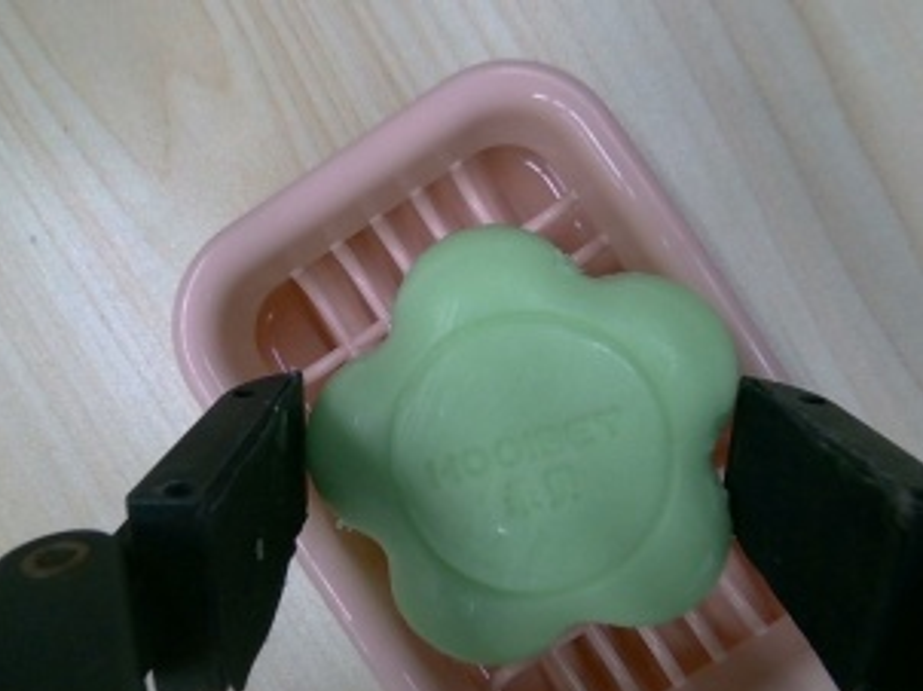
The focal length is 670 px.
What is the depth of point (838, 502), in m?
0.070
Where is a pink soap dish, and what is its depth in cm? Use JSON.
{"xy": [502, 151], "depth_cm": 11.7}
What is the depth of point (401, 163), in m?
0.110
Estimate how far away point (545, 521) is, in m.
0.090
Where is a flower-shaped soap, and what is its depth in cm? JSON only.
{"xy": [511, 435], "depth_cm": 7.6}
